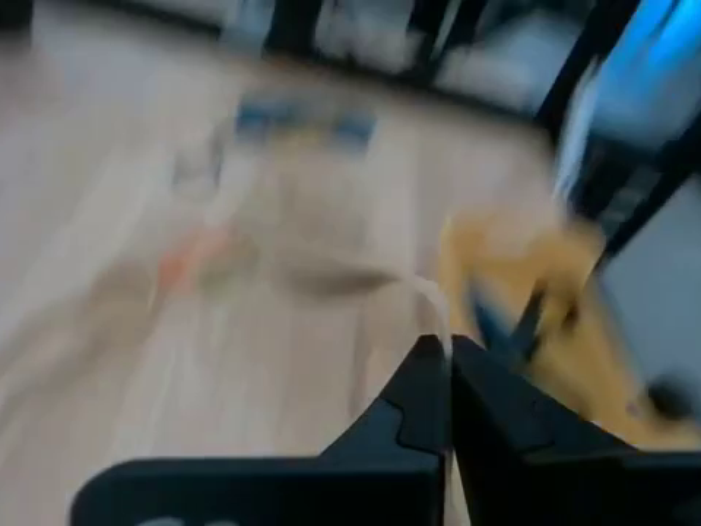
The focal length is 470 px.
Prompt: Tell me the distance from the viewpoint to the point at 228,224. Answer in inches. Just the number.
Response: 16.5

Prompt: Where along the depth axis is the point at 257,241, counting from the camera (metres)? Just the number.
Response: 0.415

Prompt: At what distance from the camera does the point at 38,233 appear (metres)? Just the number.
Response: 0.374

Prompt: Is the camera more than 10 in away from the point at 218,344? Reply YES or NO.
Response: YES

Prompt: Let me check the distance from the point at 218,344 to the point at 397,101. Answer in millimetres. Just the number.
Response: 429

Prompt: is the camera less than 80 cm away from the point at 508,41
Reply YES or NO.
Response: YES

